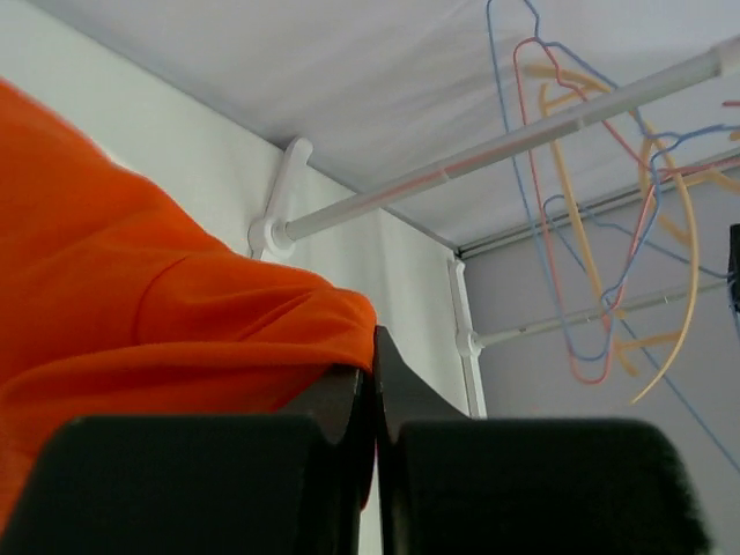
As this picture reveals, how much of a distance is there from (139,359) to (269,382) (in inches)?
1.51

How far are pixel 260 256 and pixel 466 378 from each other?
54.6 cm

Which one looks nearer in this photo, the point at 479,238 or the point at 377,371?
the point at 377,371

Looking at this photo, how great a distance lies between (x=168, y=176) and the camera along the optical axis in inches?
19.29

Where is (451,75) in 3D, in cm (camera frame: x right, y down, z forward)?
(10.0, -26.4, 57.7)

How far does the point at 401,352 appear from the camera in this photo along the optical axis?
30.17 inches

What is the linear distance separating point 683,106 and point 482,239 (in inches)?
19.04

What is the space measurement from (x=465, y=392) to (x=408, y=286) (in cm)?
25.5

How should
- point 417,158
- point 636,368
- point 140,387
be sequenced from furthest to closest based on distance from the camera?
point 636,368 > point 417,158 > point 140,387

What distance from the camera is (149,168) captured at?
1.556 feet

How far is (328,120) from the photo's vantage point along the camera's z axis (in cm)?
63.5

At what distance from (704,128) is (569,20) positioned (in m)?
0.389

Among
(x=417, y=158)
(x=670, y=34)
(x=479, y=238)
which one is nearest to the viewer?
(x=670, y=34)

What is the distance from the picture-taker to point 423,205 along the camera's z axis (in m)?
0.892

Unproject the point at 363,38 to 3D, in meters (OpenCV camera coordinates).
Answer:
(-0.012, -0.276, 0.510)

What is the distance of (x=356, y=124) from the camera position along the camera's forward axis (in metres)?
0.649

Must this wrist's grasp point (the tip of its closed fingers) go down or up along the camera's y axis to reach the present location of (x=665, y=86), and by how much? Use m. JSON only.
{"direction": "up", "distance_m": 0.173}

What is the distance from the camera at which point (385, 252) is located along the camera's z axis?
0.815m

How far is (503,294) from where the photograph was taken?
1062mm

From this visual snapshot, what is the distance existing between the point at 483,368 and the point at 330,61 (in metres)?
0.760

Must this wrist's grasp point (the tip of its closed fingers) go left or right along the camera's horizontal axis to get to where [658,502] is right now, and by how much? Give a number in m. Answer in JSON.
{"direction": "right", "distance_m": 0.021}

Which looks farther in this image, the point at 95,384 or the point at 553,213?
the point at 553,213

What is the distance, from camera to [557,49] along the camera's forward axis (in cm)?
55.3

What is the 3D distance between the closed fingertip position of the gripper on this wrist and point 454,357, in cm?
80.1

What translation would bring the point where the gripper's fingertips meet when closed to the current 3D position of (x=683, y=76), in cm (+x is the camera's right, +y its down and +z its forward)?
(24.3, -17.7, 19.9)

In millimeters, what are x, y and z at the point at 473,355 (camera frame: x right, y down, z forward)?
(205, 153, 933)

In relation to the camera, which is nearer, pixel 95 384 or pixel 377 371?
pixel 377 371
